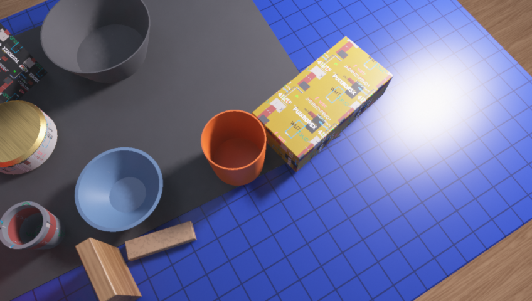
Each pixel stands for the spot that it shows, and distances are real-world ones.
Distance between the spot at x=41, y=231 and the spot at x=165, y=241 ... 0.122 m
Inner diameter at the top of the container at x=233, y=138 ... 0.065 m
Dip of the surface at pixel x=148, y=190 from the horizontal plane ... 47°
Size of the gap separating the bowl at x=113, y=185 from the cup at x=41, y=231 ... 0.026 m
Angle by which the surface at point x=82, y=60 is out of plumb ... 90°
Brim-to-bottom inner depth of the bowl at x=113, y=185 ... 0.028 m
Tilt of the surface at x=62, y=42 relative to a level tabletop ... 69°
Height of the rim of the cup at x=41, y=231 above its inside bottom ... 0.047 m
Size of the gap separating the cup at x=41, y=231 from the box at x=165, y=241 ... 0.071 m
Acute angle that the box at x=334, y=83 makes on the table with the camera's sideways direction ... 43°
